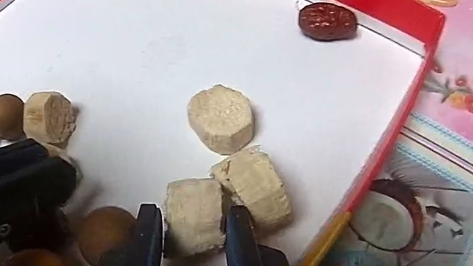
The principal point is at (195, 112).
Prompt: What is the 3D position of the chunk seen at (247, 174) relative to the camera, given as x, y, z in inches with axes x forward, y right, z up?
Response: (5.1, 0.7, -0.8)

